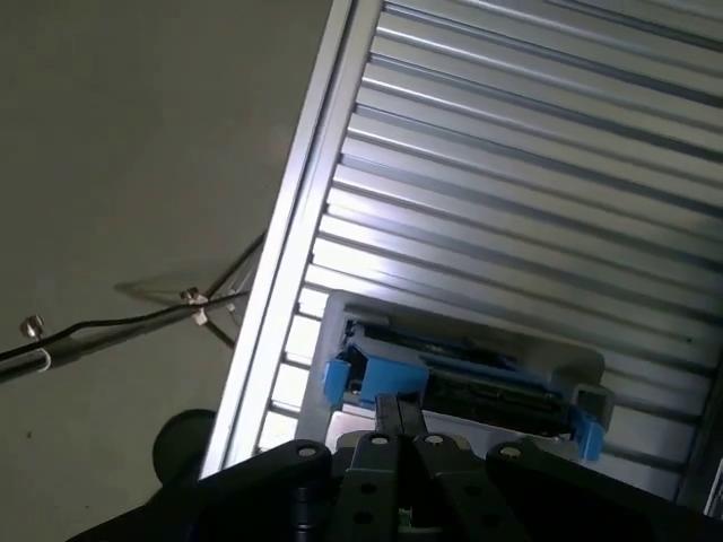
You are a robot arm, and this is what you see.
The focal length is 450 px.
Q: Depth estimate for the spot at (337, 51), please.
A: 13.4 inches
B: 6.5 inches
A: A: 13.4 inches
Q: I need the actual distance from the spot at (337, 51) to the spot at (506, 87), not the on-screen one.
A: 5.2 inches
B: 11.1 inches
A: A: 5.2 inches
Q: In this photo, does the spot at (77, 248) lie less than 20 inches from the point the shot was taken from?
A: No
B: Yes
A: A: No
